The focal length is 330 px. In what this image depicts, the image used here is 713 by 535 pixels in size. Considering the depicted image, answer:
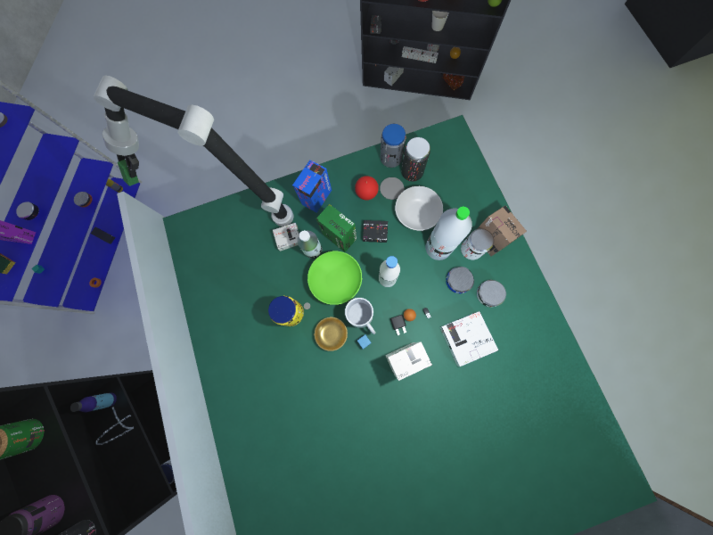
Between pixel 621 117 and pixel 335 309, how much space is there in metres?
2.36

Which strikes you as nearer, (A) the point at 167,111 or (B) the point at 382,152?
(A) the point at 167,111

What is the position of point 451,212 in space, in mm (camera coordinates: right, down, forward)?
(249, -144, 874)

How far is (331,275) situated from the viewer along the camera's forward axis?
1120mm

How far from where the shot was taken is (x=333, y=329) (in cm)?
107.9

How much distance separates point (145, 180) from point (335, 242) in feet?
5.85

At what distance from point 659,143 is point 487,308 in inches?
79.92

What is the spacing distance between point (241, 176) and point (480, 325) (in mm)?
821

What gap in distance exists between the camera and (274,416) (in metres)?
1.03

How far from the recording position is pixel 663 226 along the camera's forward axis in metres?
1.98

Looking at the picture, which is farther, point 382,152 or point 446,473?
point 382,152

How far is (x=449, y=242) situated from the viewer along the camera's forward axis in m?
0.93

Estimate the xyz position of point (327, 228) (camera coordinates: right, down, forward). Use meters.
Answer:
(-0.088, -0.118, 1.011)

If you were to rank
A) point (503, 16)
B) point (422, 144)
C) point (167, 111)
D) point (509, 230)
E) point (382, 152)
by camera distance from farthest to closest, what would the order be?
point (503, 16)
point (382, 152)
point (422, 144)
point (509, 230)
point (167, 111)

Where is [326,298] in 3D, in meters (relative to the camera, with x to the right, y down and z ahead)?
(-0.097, 0.100, 1.087)

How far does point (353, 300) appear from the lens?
1.01 metres

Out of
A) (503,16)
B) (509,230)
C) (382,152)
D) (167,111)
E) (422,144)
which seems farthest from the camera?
(503,16)

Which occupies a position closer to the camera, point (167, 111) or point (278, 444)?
point (167, 111)

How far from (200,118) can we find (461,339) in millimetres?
901

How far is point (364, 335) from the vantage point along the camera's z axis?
3.423 feet

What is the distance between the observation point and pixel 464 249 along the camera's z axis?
3.547ft

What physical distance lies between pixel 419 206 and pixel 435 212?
61 millimetres

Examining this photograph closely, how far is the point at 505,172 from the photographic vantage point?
210.2 centimetres
